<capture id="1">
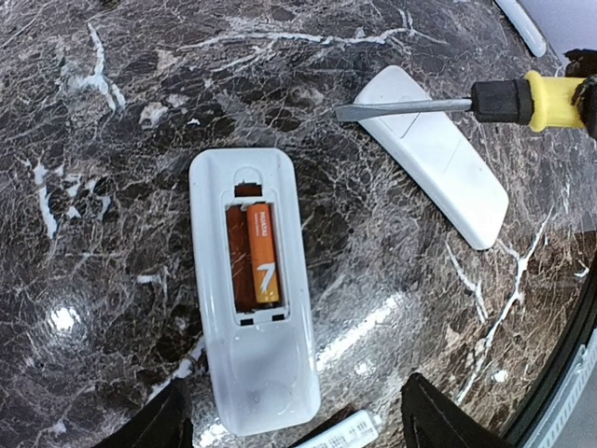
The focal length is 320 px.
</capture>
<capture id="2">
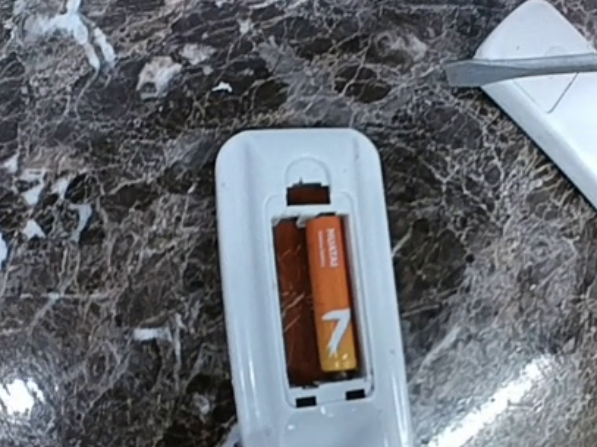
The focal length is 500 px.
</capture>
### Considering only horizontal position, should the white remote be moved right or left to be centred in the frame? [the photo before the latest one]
Left.

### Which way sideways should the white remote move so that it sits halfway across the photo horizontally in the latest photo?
Left.

